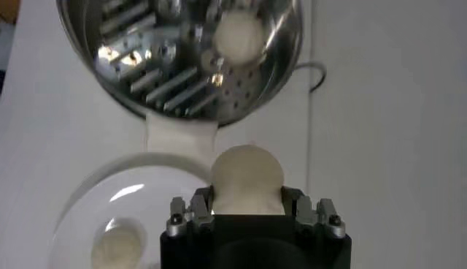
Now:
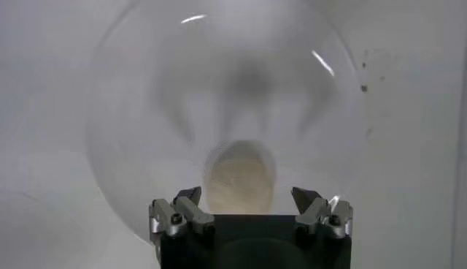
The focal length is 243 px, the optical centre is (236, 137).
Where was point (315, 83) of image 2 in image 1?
hidden
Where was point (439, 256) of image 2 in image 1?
out of view
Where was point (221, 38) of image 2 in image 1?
[148, 197]
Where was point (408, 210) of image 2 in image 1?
out of view
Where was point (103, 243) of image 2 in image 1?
out of view
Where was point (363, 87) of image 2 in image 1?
hidden
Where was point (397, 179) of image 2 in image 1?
out of view
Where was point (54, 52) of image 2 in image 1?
[30, 207]
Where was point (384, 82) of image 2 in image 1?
hidden
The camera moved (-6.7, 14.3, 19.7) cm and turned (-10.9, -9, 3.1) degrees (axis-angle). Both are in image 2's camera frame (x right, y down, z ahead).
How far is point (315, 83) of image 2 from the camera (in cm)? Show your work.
In image 1: hidden, so can't triangulate
Estimated depth ≈ 29.7 cm
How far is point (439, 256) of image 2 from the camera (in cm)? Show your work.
In image 1: out of view, so can't triangulate
Estimated depth ≈ 33.5 cm
